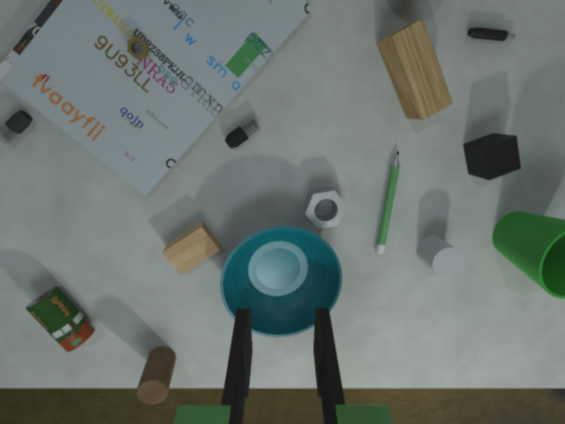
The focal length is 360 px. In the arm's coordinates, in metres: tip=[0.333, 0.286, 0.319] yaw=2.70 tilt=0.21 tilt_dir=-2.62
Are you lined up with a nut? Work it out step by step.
Nut: at (334, 212)
Going straight down, the gripper lands at: (252, 184)
Gap right in the image ≈ 0.085 m
Gap up in the image ≈ -0.030 m
Image right, in the arm's axes = (cos(yaw), sin(yaw)) = (cos(2.70), sin(2.70)) = (-0.904, 0.427)
Image up, in the arm's axes = (-sin(yaw), cos(yaw)) = (-0.427, -0.904)
Move = gap right * image right + gap up * image up = 0.085 * (-0.904, 0.427) + (-0.030) * (-0.427, -0.904) = (-0.064, 0.063) m
Goal = tip + move = (0.333, 0.286) + (-0.064, 0.063) = (0.269, 0.349) m
Length of the move = sqrt((-0.064)^2 + 0.063^2) = 0.090 m
Lined up (within 0.02 m)? 0.090 >= 0.02, so no
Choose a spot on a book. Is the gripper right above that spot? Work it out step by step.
Book: at (149, 91)
Going straight down, the gripper lands at: (252, 184)
Gap right in the image ≈ -0.092 m
Gap up in the image ≈ 0.092 m
Image right, in the arm's axes = (cos(yaw), sin(yaw)) = (cos(2.70), sin(2.70)) = (-0.904, 0.427)
Image up, in the arm's axes = (-sin(yaw), cos(yaw)) = (-0.427, -0.904)
Move = gap right * image right + gap up * image up = -0.092 * (-0.904, 0.427) + 0.092 * (-0.427, -0.904) = (0.044, -0.122) m
Goal = tip + move = (0.333, 0.286) + (0.044, -0.122) = (0.377, 0.164) m
Length of the move = sqrt(0.044^2 + (-0.122)^2) = 0.130 m
Lined up (within 0.02 m)? 0.130 >= 0.02, so no
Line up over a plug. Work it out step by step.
Plug: at (241, 133)
Going straight down, the gripper lands at: (252, 184)
Gap right in the image ≈ -0.010 m
Gap up in the image ≈ 0.053 m
Image right, in the arm's axes = (cos(yaw), sin(yaw)) = (cos(2.70), sin(2.70)) = (-0.904, 0.427)
Image up, in the arm's axes = (-sin(yaw), cos(yaw)) = (-0.427, -0.904)
Move = gap right * image right + gap up * image up = -0.010 * (-0.904, 0.427) + 0.053 * (-0.427, -0.904) = (-0.014, -0.052) m
Goal = tip + move = (0.333, 0.286) + (-0.014, -0.052) = (0.319, 0.234) m
Length of the move = sqrt((-0.014)^2 + (-0.052)^2) = 0.054 m
Lined up before the move (within 0.02 m)? 0.054 >= 0.02, so no
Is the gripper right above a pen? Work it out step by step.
Pen: at (387, 205)
Going straight down, the gripper lands at: (252, 184)
Gap right in the image ≈ 0.145 m
Gap up in the image ≈ -0.026 m
Image right, in the arm's axes = (cos(yaw), sin(yaw)) = (cos(2.70), sin(2.70)) = (-0.904, 0.427)
Image up, in the arm's axes = (-sin(yaw), cos(yaw)) = (-0.427, -0.904)
Move = gap right * image right + gap up * image up = 0.145 * (-0.904, 0.427) + (-0.026) * (-0.427, -0.904) = (-0.120, 0.085) m
Goal = tip + move = (0.333, 0.286) + (-0.120, 0.085) = (0.213, 0.371) m
Length of the move = sqrt((-0.120)^2 + 0.085^2) = 0.147 m
Lined up (within 0.02 m)? 0.147 >= 0.02, so no
